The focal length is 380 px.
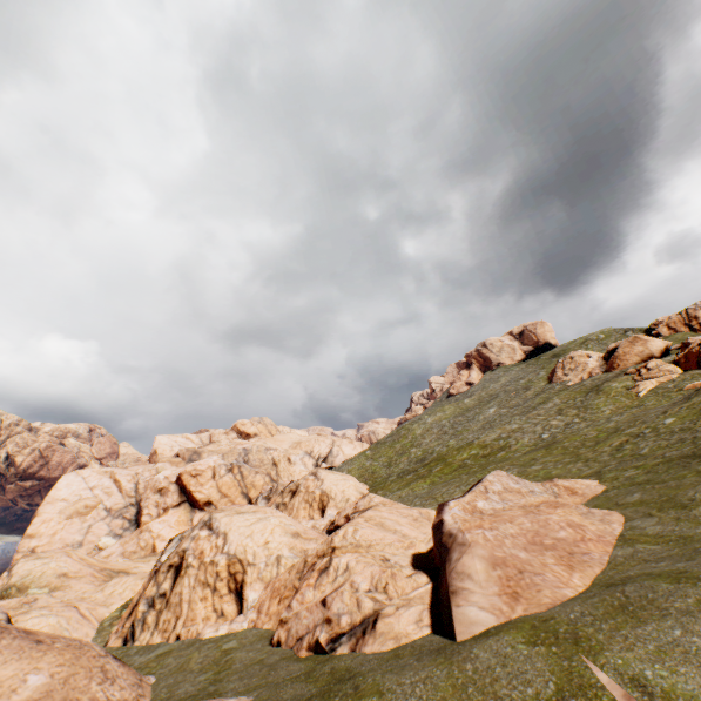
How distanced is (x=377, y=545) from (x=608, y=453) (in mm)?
20076

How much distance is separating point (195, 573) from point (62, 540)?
6792 centimetres

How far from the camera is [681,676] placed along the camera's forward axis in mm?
4603

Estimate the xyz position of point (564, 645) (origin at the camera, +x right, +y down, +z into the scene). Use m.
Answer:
(3.25, 4.51, 5.70)

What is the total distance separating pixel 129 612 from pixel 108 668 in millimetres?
13119

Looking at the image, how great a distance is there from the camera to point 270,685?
9222 millimetres

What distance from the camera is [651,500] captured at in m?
13.9

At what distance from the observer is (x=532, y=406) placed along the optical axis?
66153mm

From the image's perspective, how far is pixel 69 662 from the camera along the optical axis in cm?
1112

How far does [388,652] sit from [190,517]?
71593mm

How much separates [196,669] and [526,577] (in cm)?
1238

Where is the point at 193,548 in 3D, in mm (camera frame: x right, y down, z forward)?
(-9329, 11828, 21924)

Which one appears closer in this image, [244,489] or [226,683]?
[226,683]

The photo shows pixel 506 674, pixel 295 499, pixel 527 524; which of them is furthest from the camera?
pixel 295 499

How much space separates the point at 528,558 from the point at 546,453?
27466 mm

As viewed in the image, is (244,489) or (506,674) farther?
(244,489)

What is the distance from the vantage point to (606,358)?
235ft

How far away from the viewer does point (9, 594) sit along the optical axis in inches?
1196

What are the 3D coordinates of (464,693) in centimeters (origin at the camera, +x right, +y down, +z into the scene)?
(164, 497, 537)

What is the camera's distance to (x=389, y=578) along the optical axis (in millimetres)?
12850

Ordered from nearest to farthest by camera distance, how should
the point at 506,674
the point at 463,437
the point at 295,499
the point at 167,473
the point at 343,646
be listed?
the point at 506,674 < the point at 343,646 < the point at 295,499 < the point at 463,437 < the point at 167,473

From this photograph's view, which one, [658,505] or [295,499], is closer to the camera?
[658,505]

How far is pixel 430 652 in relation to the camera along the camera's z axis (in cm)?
732
